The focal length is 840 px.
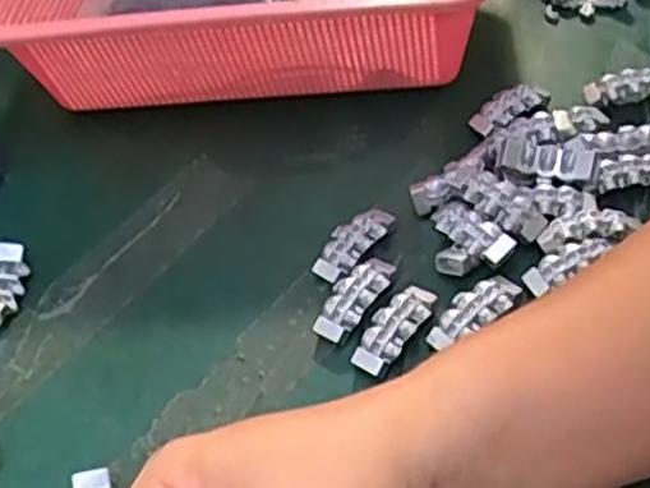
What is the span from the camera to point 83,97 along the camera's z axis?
0.495 metres

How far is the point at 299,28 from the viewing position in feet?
1.410

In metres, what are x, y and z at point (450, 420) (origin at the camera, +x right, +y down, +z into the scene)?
(0.036, 0.050, 0.238)

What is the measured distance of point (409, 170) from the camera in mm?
448

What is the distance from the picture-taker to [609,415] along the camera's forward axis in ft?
0.834

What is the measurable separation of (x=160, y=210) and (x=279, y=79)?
0.332 ft

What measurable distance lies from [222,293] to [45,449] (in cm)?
10.6

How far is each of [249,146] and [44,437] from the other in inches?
7.53

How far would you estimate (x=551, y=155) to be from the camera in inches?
16.20

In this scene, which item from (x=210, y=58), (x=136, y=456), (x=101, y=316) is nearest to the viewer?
(x=136, y=456)

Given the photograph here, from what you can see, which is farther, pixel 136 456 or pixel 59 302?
pixel 59 302

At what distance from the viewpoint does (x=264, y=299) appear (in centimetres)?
40.4

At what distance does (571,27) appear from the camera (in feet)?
1.664

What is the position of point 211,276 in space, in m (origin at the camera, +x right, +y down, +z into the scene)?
(-0.057, 0.016, 0.419)

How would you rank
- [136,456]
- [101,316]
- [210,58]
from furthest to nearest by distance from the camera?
[210,58] → [101,316] → [136,456]

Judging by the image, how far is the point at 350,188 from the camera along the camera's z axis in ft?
1.445

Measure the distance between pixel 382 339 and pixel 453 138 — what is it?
15.0 cm

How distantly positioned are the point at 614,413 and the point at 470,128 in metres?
0.229

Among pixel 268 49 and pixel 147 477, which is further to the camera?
pixel 268 49

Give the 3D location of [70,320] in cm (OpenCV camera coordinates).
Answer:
(-12.5, 3.7, 41.6)

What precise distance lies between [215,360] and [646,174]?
225 mm

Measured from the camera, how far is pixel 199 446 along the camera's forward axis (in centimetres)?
23.3

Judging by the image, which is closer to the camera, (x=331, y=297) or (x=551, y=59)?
(x=331, y=297)
